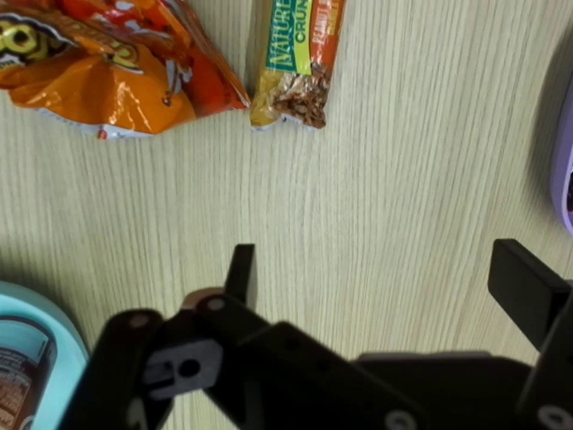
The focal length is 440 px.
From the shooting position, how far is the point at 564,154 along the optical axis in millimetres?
281

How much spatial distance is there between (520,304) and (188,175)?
0.195m

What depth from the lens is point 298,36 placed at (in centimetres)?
22.2

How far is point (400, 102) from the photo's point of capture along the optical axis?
10.75 inches

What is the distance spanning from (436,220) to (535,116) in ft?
0.309

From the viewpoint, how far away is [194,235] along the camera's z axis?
287 millimetres

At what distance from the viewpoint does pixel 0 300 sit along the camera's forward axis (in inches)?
10.58

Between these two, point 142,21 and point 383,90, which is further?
point 383,90

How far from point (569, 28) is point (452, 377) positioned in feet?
0.898

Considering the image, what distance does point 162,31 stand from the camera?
7.61 inches

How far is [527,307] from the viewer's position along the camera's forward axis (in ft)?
0.446

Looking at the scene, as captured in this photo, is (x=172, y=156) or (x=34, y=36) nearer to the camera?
(x=34, y=36)

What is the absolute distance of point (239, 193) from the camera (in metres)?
0.280

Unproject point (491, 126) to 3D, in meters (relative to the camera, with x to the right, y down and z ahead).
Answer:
(0.137, -0.059, 0.291)

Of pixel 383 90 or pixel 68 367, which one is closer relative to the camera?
pixel 383 90

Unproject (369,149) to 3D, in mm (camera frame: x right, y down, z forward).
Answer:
(54, -42, 283)

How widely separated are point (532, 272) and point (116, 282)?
0.814 feet
